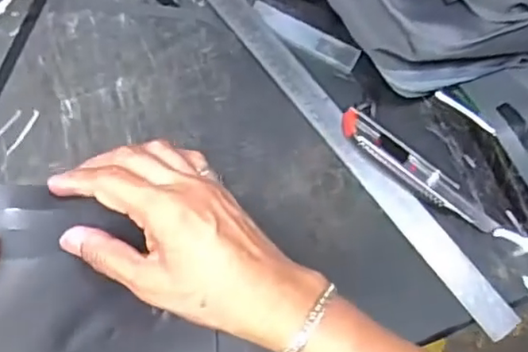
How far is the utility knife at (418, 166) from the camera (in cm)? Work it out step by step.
Edges: (343, 116), (494, 231)
Actual size parallel to the image plane ≈ 17.1 cm
Apparent size = √((494 − 343)² + (231 − 116)²) = 190 px
Focal length ≈ 610 px
Distance from the camera = focal length × actual size ÷ apparent size = 610 × 17.1 ÷ 190 = 54.9 cm
